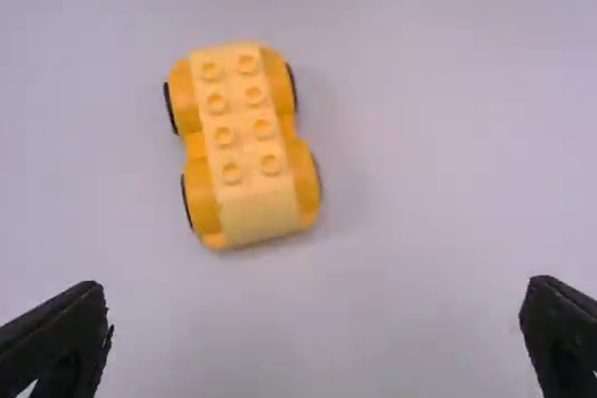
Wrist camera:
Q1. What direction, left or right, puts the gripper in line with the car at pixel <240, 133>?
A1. left

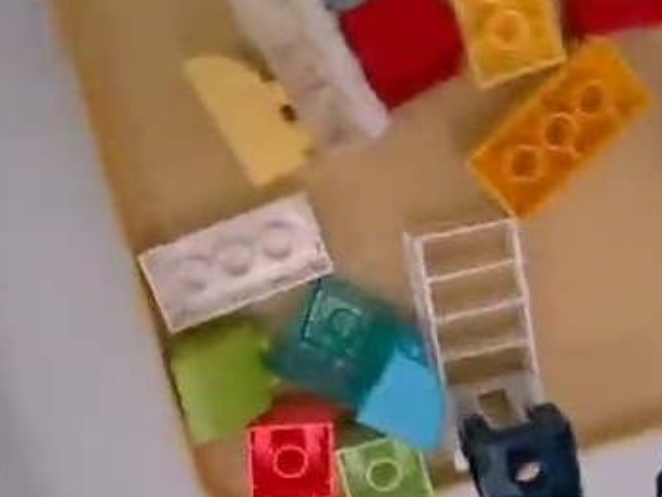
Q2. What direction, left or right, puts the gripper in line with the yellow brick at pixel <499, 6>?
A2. right

